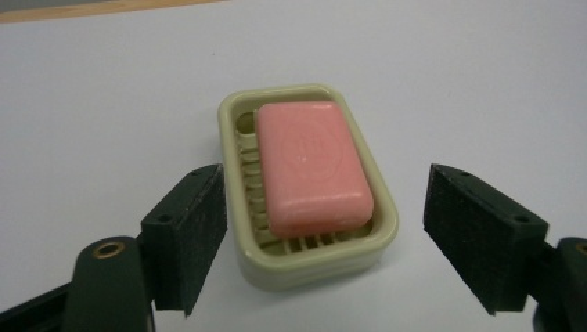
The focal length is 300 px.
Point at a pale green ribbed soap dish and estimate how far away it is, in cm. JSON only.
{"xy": [237, 116], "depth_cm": 19.7}
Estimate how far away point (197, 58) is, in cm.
26.5
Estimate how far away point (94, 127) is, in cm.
21.2
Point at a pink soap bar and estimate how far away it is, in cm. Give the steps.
Position in the image: (310, 163)
Edges: (262, 173), (358, 159)
Size in the image = √((358 - 262)² + (173 - 159)²) = 97 px
True size ≈ 5.0 cm
Distance from the camera = focal length × true size / size in the image = 300 × 5.0 / 97 = 15.5 cm
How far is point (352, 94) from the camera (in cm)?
25.3
